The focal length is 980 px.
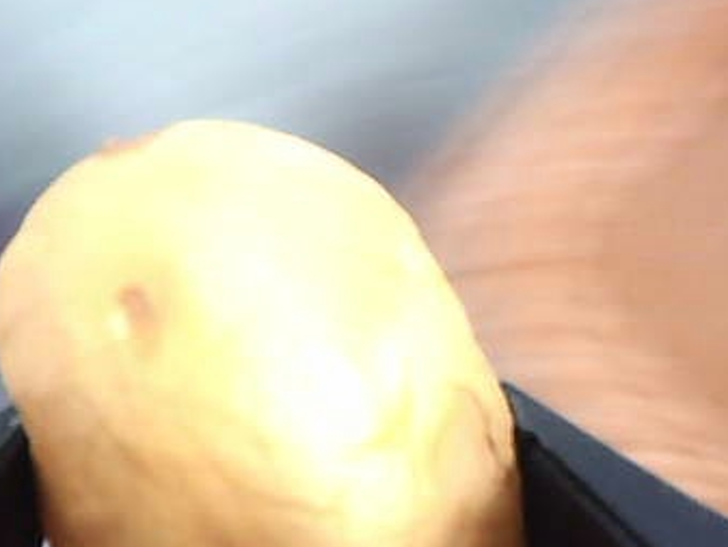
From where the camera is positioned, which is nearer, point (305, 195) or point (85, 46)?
point (305, 195)

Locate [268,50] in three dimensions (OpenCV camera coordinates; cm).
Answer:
(-3.9, -9.3, 40.3)

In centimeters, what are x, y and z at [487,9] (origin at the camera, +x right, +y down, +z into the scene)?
(5.4, -11.7, 43.5)

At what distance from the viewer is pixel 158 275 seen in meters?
0.092

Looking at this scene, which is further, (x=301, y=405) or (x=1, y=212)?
(x=1, y=212)

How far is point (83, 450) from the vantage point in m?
0.095

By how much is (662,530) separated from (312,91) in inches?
12.86

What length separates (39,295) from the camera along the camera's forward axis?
0.326ft

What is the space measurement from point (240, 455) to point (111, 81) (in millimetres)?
319

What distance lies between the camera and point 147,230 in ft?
0.313

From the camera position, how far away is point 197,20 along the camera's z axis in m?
0.398

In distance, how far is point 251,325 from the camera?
3.52 inches

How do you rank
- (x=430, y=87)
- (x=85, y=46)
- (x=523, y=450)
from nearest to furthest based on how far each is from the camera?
1. (x=523, y=450)
2. (x=85, y=46)
3. (x=430, y=87)

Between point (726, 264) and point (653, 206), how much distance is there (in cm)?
3.3

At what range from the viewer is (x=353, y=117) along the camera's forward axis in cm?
40.4

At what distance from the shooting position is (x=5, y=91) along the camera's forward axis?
36.6 centimetres

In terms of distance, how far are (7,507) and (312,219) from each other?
0.156 ft

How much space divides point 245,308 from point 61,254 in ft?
0.075

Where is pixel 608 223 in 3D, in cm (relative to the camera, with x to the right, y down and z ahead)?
(8.9, -1.9, 36.9)

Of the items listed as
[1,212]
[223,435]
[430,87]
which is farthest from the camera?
[430,87]

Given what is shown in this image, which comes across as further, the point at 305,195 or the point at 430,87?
the point at 430,87

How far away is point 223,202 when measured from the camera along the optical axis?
0.318 ft
